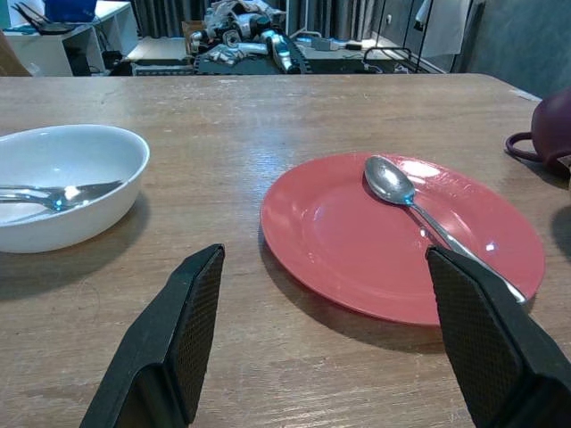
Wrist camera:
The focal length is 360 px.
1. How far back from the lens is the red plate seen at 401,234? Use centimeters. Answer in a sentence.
The red plate seen at 401,234 sits 26.8 centimeters from the camera.
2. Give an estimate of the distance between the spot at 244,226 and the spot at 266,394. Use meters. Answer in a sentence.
From the spot at 244,226 to the spot at 266,394 it is 0.126 meters.
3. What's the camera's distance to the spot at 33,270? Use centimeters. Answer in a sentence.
Measured from the camera, the spot at 33,270 is 22.8 centimeters away.
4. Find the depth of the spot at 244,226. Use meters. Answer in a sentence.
The depth of the spot at 244,226 is 0.273 meters.
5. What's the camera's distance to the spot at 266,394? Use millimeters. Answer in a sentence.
In this image, the depth of the spot at 266,394 is roughly 174 millimeters.
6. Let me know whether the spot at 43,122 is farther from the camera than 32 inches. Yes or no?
no
